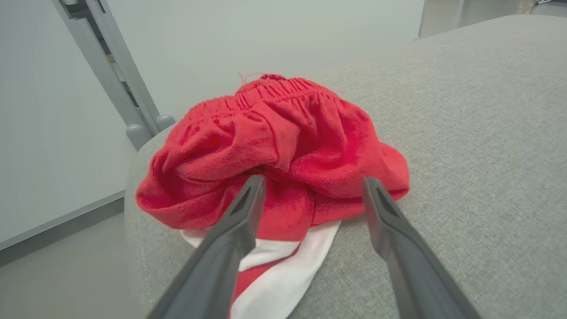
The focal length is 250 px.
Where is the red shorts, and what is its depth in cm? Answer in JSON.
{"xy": [284, 134], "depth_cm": 13.8}
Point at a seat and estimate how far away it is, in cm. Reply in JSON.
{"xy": [484, 134], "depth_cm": 22.7}
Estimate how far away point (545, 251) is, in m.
0.142
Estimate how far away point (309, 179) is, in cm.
15.1
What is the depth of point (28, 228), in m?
0.569
